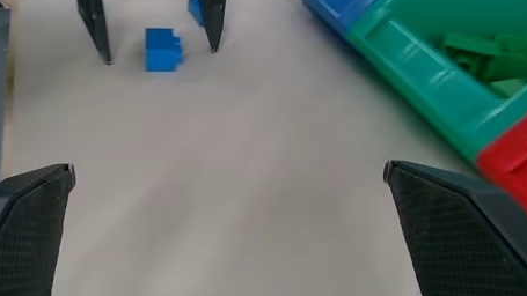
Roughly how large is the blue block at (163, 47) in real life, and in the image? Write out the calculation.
True size ≈ 2.8 cm
Opposite edges: (163, 29), (163, 71)
Size in the image = 71 − 29 = 42 px
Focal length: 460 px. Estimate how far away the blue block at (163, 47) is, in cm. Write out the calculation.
Distance = focal length × true size / size in the image = 460 × 2.8 / 42 = 30.7 cm
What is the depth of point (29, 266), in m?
0.076
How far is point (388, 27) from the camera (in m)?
0.270
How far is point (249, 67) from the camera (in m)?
0.307
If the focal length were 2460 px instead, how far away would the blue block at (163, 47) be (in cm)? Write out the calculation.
Distance = focal length × true size / size in the image = 2460 × 2.8 / 42 = 164.0 cm
